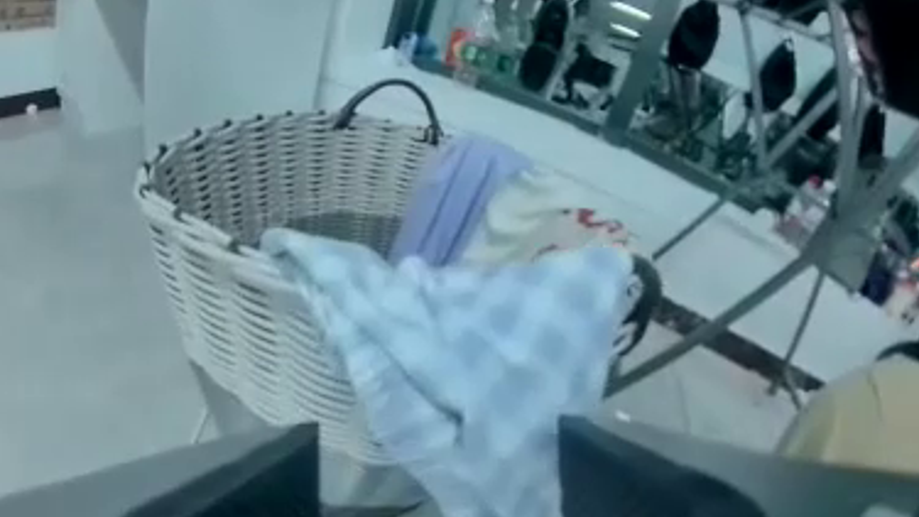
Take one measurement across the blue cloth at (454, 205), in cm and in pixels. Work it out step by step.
Actual size ~ 9.5 cm
Opposite edges: (419, 177), (477, 223)
Size in the image = sqrt((477 - 419)**2 + (223 - 177)**2) = 74 px
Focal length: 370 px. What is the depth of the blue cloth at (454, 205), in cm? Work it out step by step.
Distance = focal length * actual size / size in the image = 370 * 9.5 / 74 = 47.5 cm
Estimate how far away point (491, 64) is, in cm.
136.8
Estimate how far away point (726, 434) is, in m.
0.684
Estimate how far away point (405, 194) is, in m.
0.488
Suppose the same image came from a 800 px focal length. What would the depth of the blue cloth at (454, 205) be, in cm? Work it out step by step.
Distance = focal length * actual size / size in the image = 800 * 9.5 / 74 = 102.7 cm
